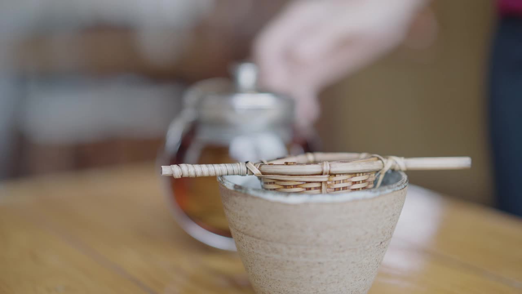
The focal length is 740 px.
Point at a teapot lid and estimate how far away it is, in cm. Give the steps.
Position in the image: (242, 101)
Endpoints: (192, 89), (293, 107)
Apparent span = √((293 − 192)² + (107 − 89)²) = 103 px
True span ≈ 6.6 cm
Depth = focal length × true span / apparent span = 740 × 6.6 / 103 = 47.4 cm
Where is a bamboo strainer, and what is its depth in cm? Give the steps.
Position in the image: (320, 171)
Endpoints: (161, 173), (470, 165)
Apparent span = √((470 − 161)² + (173 − 165)²) = 309 px
True span ≈ 15.1 cm
Depth = focal length × true span / apparent span = 740 × 15.1 / 309 = 36.2 cm
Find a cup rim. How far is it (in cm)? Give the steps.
Position in the image: (316, 197)
Endpoints: (224, 186), (407, 184)
Apparent span = √((407 − 224)² + (186 − 184)²) = 183 px
True span ≈ 8.4 cm
Depth = focal length × true span / apparent span = 740 × 8.4 / 183 = 34.0 cm
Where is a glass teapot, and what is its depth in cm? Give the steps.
Position in the image: (224, 141)
Endpoints: (182, 227), (255, 67)
Apparent span = √((255 − 182)² + (227 − 67)²) = 176 px
True span ≈ 11.4 cm
Depth = focal length × true span / apparent span = 740 × 11.4 / 176 = 47.9 cm
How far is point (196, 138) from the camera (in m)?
0.49
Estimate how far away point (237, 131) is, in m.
0.47
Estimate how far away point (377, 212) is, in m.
0.35
